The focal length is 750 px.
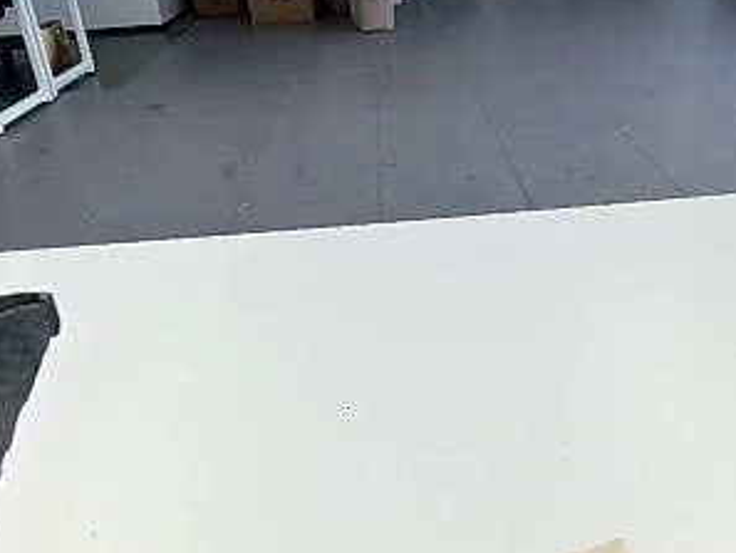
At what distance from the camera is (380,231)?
0.556 meters

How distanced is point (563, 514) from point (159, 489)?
7.08 inches

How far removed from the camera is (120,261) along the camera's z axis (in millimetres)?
560

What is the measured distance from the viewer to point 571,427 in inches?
13.69

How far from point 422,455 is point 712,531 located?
127 mm

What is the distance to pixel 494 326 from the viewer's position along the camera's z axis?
431 mm

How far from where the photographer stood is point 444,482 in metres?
0.327

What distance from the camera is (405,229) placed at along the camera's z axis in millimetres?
555

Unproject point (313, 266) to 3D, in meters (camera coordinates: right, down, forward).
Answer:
(-0.037, -0.007, 0.519)

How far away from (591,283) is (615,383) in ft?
0.330

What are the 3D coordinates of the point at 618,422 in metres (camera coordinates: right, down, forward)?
(0.119, 0.069, 0.345)

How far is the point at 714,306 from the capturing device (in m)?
0.422

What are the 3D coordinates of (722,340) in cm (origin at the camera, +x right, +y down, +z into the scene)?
(19.3, 3.5, 39.2)

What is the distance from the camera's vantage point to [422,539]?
30.0 centimetres

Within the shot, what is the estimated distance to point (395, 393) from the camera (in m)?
0.388

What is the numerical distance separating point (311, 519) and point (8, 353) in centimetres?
24.6

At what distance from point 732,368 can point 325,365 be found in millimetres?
215

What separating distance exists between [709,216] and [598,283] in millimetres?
128
